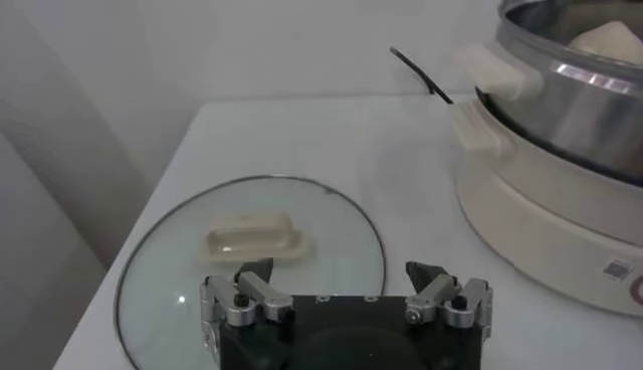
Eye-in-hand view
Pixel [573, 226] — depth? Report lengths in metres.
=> 0.285
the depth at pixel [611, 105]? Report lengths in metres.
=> 0.228
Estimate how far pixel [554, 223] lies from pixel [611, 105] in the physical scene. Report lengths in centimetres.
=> 11.2
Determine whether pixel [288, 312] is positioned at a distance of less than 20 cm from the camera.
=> Yes
